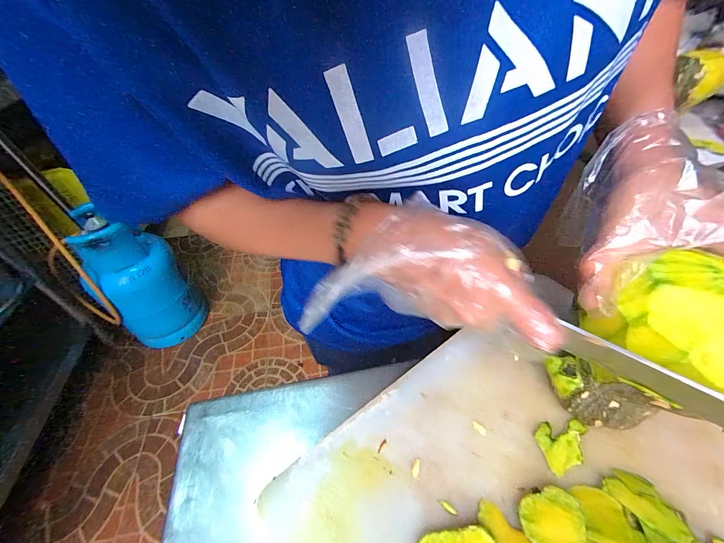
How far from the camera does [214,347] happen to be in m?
1.210

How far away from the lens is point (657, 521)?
7.77 inches

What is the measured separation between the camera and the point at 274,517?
0.214 m

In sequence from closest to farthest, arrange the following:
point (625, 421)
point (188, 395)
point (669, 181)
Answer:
point (669, 181) < point (625, 421) < point (188, 395)

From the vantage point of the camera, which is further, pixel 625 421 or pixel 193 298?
pixel 193 298

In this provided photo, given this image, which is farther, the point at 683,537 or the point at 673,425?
the point at 673,425

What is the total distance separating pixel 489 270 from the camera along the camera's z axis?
0.186 metres

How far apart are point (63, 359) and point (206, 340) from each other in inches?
16.20

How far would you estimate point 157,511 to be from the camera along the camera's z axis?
2.739 ft

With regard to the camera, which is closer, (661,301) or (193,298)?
(661,301)

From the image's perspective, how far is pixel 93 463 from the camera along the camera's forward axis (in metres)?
0.896

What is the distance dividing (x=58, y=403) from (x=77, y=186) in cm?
78.2

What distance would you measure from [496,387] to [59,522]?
118.6 centimetres

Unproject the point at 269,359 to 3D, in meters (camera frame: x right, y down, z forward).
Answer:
(-0.355, 0.336, 1.177)

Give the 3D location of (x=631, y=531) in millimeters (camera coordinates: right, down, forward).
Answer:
(169, 164, 193)

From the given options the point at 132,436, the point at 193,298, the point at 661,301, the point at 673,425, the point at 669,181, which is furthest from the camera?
the point at 193,298

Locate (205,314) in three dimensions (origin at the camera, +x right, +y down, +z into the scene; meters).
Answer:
(-0.659, 0.180, 1.294)

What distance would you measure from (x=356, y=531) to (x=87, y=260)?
1.085 meters

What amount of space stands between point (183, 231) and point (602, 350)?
183.1 cm

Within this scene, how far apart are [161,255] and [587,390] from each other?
1.264 meters

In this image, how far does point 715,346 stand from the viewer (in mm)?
153

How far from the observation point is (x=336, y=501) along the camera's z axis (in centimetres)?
22.2

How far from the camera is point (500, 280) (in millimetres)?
183
